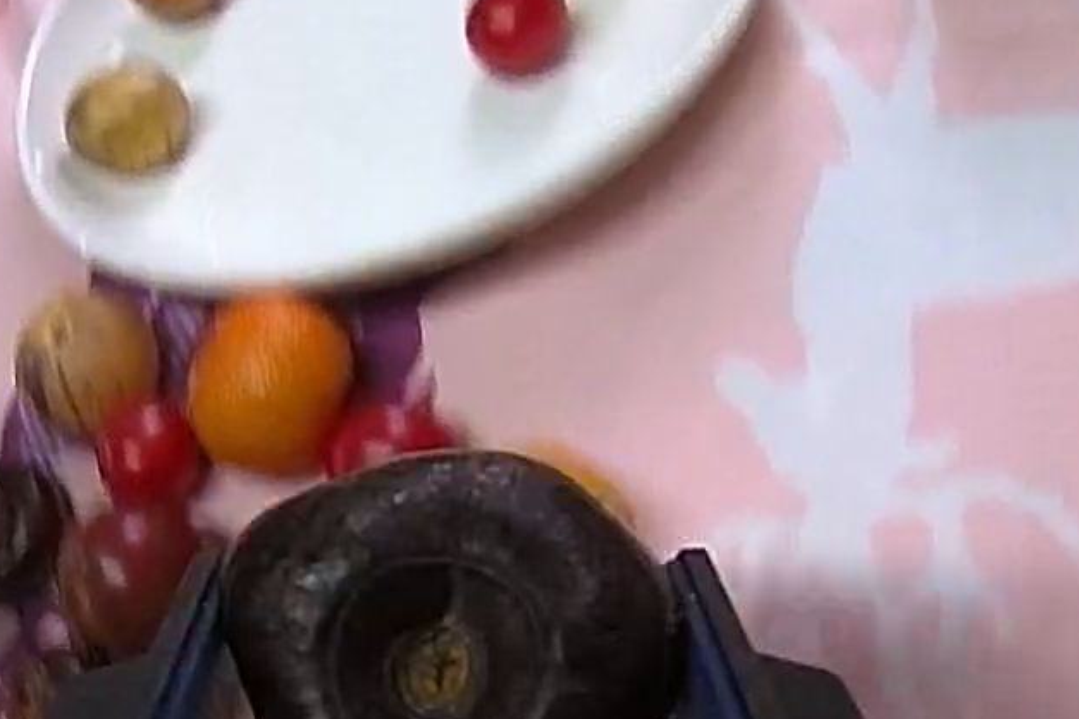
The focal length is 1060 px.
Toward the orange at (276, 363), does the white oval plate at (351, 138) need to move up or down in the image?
down

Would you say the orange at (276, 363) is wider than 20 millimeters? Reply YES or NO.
YES

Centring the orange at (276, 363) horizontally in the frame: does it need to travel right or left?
right

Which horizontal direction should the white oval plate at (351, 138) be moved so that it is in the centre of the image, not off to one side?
right

